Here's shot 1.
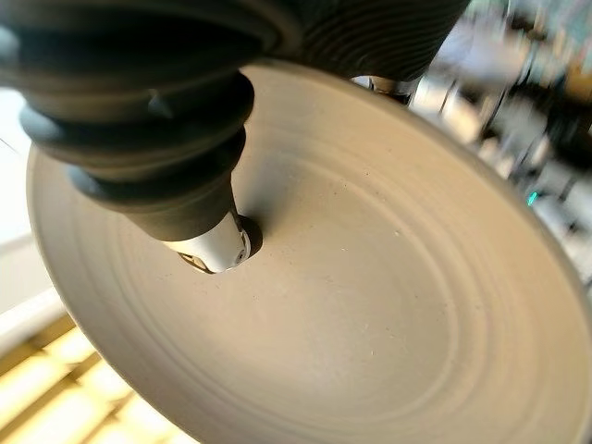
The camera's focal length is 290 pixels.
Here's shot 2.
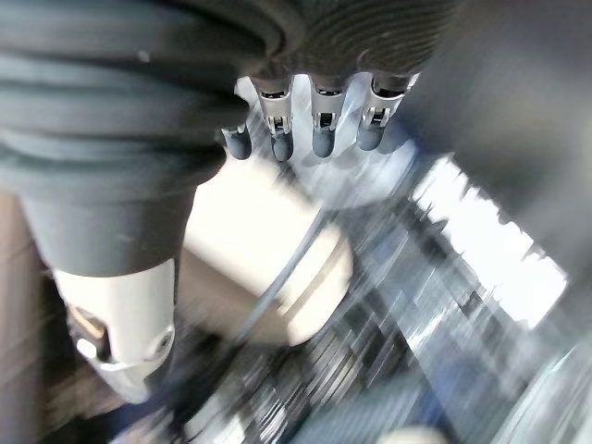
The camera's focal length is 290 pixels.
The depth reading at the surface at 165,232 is 3 inches.
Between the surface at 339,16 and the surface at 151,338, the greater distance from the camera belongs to the surface at 151,338.
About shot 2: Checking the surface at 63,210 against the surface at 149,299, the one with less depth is the surface at 63,210.
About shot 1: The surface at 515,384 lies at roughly 4 inches from the camera.
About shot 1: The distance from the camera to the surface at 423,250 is 5 inches.
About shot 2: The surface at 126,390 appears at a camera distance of 5 inches.
